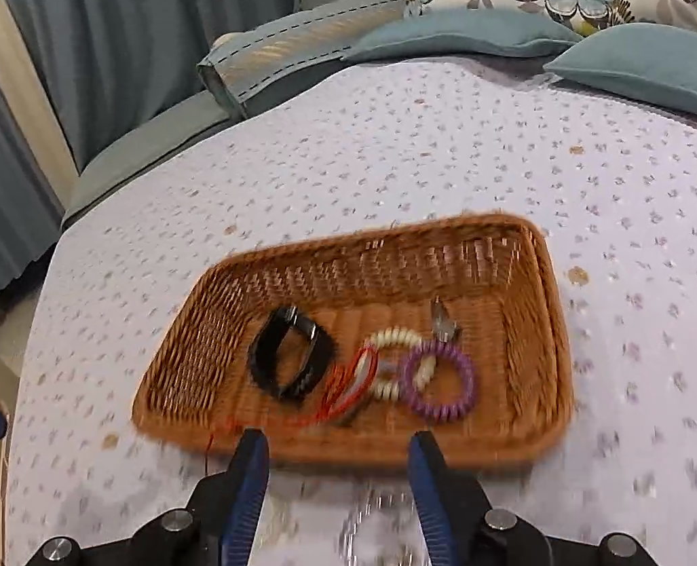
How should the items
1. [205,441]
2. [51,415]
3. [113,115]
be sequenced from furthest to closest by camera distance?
[113,115], [51,415], [205,441]

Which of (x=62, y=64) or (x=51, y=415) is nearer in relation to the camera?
(x=51, y=415)

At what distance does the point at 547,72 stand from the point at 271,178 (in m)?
0.560

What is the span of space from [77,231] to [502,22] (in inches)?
41.19

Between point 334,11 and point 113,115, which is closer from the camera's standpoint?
point 334,11

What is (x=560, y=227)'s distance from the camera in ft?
1.209

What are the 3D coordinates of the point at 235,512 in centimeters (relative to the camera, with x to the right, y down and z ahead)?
(-2.4, 4.8, 7.7)

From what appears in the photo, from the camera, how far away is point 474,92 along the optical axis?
2.229 ft

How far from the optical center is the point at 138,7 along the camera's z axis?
1683mm

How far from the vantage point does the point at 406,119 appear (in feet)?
2.265

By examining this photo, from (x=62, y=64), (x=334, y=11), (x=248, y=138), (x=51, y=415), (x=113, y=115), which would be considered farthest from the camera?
(x=113, y=115)

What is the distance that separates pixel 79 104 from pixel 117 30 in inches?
18.35

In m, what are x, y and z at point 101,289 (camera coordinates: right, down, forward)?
(-0.378, 0.000, 0.561)

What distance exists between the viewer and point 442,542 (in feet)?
0.234

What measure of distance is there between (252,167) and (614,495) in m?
0.714

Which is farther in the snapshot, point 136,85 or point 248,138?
point 136,85

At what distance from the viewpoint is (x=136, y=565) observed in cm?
5.5

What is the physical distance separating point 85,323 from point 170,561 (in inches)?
21.75

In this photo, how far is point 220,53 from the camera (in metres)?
1.059

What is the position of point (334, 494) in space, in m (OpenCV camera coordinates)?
(-0.008, 0.132, 0.238)

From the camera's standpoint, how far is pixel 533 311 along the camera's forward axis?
0.779 feet

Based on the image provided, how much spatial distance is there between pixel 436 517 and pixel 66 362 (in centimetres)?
52.9

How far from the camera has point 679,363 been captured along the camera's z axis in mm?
216
